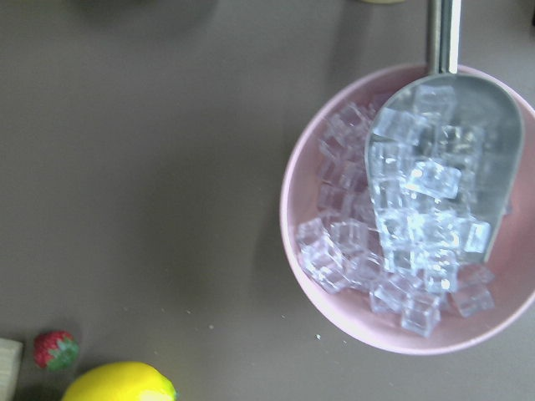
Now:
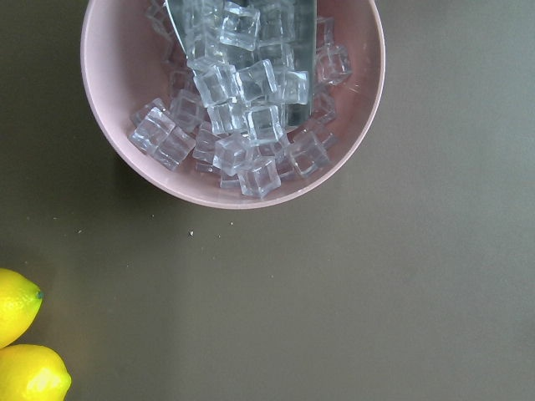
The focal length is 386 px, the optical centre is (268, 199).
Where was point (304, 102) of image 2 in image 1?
[481, 250]
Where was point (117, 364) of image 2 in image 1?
out of view
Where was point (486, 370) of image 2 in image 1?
out of view
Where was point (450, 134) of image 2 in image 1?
out of view
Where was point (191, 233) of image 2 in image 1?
[317, 336]
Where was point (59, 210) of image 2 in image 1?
[194, 304]
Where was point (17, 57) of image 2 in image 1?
[169, 152]
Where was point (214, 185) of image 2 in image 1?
[365, 306]
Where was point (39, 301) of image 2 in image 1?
[176, 399]
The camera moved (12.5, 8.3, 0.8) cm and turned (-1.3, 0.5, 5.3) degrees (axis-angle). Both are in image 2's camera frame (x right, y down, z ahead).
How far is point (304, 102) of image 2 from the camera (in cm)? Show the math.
Match in image 1: (481, 250)
Lens distortion: small
Without the rotation = (481, 250) rotated by (1.3, -0.5, -5.3) degrees = (480, 221)
Disparity in x = 480 - 304 = 176 px
Pixels from centre = 480 - 268 = 212 px
Depth = (focal length * move right - pixels from centre * move ahead) / disparity = (386 * 12.5 - 212 * 0.8) / 176 = (4825 - 169.6) / 176 = 4655.4 / 176 = 26.5 cm
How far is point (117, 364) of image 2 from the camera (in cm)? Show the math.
Match in image 1: out of view, so can't triangulate
Depth ~ 35.3 cm
